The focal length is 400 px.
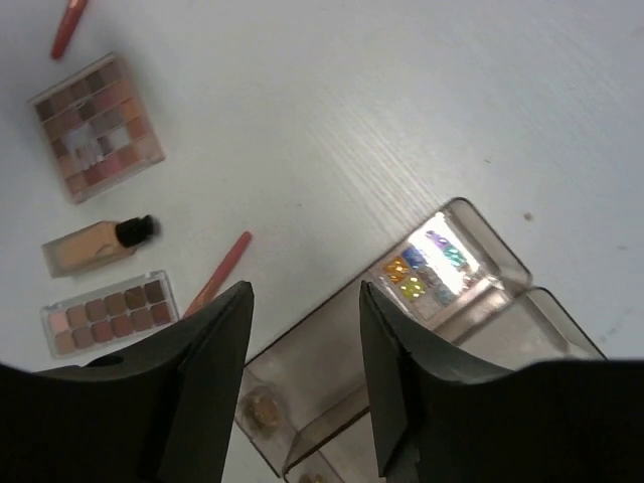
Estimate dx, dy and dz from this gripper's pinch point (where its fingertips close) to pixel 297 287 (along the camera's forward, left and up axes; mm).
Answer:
(194, 15, -18)

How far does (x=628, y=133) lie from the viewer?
30.3cm

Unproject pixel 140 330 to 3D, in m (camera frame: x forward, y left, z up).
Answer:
(0.361, 0.168, -0.077)

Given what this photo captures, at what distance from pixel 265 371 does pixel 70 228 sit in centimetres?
23.1

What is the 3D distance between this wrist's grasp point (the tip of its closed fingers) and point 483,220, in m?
0.182

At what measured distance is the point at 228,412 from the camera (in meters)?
0.116

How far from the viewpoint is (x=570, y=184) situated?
311 millimetres

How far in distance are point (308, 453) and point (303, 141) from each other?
0.249m

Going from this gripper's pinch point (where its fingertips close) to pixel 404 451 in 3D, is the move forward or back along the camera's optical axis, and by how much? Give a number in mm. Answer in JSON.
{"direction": "back", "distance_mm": 75}

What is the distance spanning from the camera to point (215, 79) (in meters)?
0.350

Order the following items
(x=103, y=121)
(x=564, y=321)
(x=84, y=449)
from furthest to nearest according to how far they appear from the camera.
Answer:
(x=103, y=121) → (x=564, y=321) → (x=84, y=449)

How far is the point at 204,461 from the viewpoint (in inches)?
3.62

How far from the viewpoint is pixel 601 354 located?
25.5 centimetres

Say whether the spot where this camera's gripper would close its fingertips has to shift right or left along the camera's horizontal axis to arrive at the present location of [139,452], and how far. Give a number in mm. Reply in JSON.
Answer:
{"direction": "left", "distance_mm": 23}

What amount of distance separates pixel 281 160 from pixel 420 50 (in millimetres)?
147

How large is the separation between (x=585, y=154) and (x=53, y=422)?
0.368 m

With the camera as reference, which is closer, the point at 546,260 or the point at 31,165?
the point at 546,260

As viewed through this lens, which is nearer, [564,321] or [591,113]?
[564,321]

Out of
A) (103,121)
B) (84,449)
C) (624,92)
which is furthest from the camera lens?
(103,121)

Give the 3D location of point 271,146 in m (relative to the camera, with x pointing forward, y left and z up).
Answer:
(0.344, 0.045, 0.088)

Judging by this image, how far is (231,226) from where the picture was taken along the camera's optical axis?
1.151ft

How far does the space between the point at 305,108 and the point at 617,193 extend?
26.0 centimetres

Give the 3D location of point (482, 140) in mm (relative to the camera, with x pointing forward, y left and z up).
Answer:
(319, -130, 87)

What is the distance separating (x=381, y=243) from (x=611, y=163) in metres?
0.189

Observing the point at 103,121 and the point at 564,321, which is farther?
the point at 103,121

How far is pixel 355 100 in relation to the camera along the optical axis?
1.092 feet

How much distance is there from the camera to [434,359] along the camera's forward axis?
79mm
